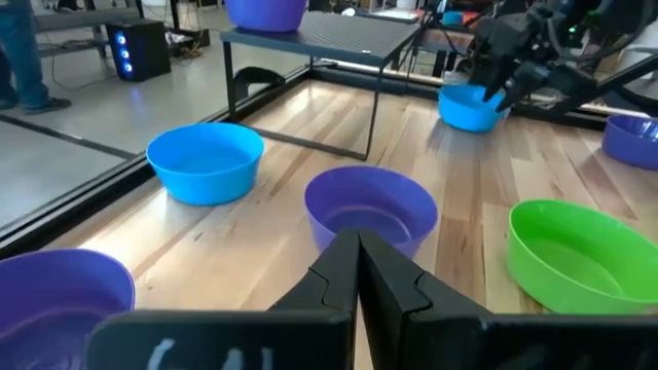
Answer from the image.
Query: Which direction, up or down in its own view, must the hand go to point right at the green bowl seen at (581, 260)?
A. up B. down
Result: B
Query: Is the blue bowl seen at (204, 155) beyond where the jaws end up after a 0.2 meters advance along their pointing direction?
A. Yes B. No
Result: A
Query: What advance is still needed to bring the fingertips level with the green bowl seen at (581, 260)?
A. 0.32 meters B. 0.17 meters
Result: B
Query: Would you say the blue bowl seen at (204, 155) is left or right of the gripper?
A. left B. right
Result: A
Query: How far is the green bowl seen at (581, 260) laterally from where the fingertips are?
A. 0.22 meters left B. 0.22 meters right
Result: B
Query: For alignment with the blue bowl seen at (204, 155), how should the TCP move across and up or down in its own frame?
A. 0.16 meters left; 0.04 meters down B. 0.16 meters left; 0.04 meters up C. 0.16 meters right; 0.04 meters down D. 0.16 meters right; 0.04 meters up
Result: A
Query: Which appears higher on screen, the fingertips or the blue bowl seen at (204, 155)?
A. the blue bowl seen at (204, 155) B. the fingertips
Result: A
